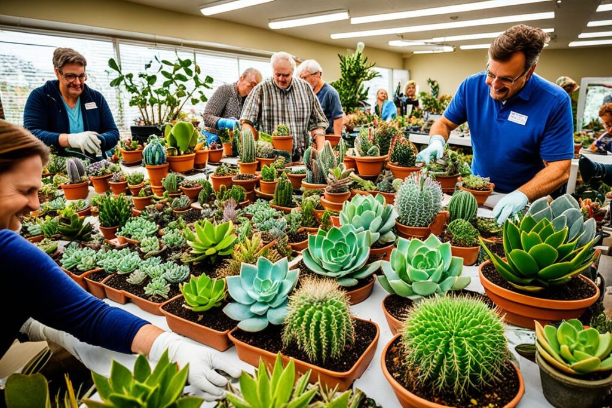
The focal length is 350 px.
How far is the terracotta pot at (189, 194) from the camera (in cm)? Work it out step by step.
Edge pixels: (179, 187), (202, 187)
True size ≈ 13.7 cm
Size in the image = 202 - 179 = 23 px
Distance from the camera = focal length × true size / size in the image = 350 × 13.7 / 23 = 208.5 cm
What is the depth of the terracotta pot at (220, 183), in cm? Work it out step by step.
Edge pixels: (209, 177), (232, 177)
True size ≈ 14.2 cm
Size in the image = 232 - 209 = 23 px
Distance from the camera = focal length × true size / size in the image = 350 × 14.2 / 23 = 216.1 cm
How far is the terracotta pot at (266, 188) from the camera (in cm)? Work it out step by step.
Edge pixels: (259, 180), (277, 180)
True size ≈ 10.7 cm
Size in the image = 277 - 259 = 18 px
Distance from the camera = focal length × true size / size in the image = 350 × 10.7 / 18 = 208.1 cm
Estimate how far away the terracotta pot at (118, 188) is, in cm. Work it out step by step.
Edge pixels: (109, 185), (127, 185)
True size ≈ 12.0 cm
Size in the image = 127 - 109 = 18 px
Distance from the camera = focal length × true size / size in the image = 350 × 12.0 / 18 = 233.3 cm
